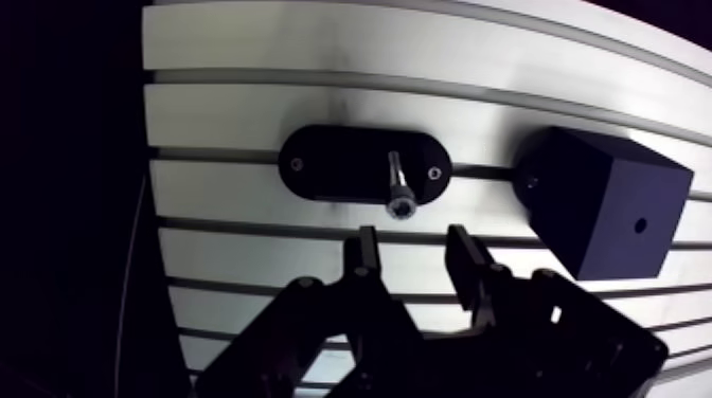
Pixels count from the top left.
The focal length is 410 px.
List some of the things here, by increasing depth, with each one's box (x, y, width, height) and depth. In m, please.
1. black block: [513, 127, 180, 154]; 0.184 m
2. silver metal bolt: [387, 151, 30, 69]; 0.201 m
3. black oval plate: [279, 125, 173, 79]; 0.233 m
4. silver metal bolt: [428, 166, 15, 14]; 0.240 m

